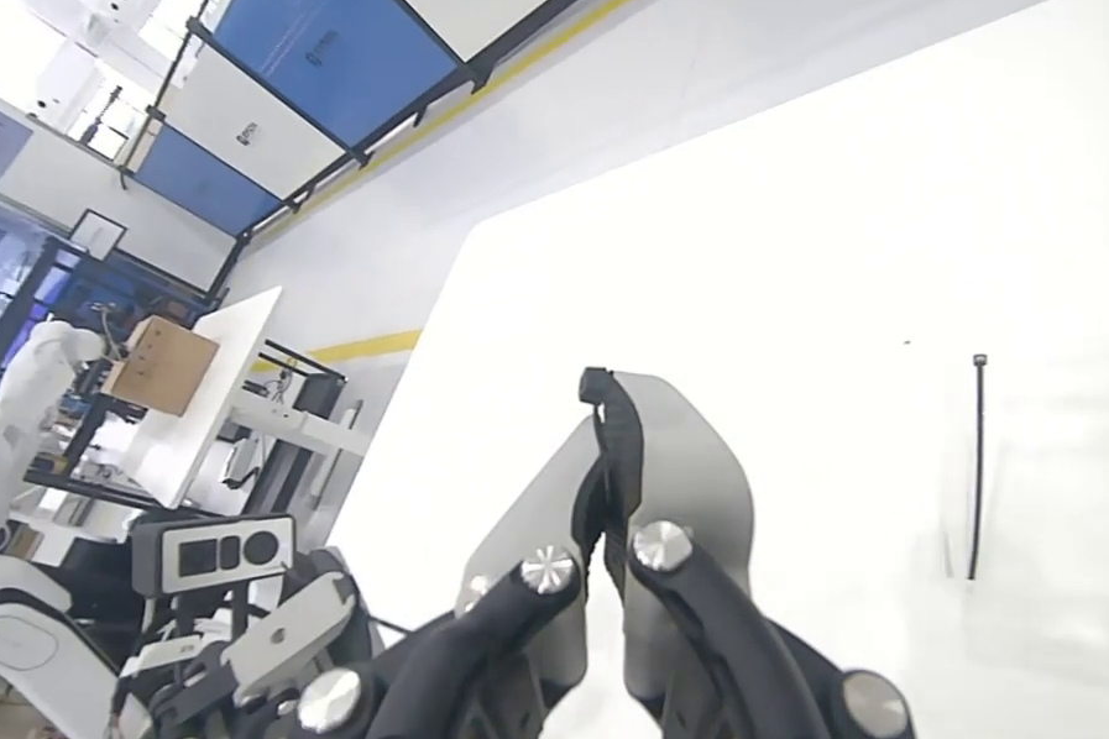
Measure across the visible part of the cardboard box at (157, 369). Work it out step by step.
True size ~ 23.8 cm
Edge pixels: (140, 405), (180, 326)
Apparent size = sqrt((180 - 140)**2 + (405 - 326)**2) = 89 px
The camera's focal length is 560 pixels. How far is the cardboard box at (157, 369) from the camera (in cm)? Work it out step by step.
Distance = focal length * true size / apparent size = 560 * 23.8 / 89 = 149.8 cm
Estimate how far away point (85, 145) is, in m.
4.217
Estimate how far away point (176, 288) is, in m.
4.551
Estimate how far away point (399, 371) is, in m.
2.188
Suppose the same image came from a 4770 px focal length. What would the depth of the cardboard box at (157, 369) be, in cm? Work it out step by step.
Distance = focal length * true size / apparent size = 4770 * 23.8 / 89 = 1275.6 cm
